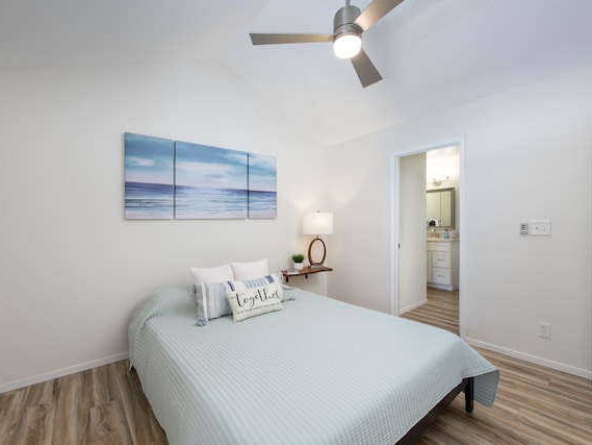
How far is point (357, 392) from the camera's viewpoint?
3.93 feet

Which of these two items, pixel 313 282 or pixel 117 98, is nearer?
pixel 117 98

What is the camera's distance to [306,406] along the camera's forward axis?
1.11 m

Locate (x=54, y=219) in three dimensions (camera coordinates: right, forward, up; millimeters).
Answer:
(-1854, 2165, 24)

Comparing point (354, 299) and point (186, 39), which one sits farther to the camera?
point (354, 299)

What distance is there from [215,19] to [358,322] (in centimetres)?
253

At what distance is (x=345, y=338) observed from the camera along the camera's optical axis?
5.71 feet

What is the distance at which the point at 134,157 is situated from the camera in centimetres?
248

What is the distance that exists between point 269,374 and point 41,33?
95.3 inches

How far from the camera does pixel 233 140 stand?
3.12 meters

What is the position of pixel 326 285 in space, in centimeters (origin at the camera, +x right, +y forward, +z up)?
(43, 409, -90)

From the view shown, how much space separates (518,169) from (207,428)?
290 cm

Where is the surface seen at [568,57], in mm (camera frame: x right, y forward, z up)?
(2007, 2100, 1211)

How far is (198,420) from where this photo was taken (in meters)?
1.14

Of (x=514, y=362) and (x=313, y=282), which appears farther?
(x=313, y=282)

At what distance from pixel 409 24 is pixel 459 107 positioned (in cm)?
102

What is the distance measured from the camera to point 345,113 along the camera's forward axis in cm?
333

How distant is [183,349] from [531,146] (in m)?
3.03

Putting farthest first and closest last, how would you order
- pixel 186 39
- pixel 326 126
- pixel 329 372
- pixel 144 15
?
pixel 326 126, pixel 186 39, pixel 144 15, pixel 329 372

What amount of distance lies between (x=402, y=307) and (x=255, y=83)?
3.28 metres

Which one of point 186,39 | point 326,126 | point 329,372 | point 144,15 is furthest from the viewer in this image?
point 326,126

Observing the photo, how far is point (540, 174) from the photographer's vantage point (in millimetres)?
2323

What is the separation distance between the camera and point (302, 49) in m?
2.65
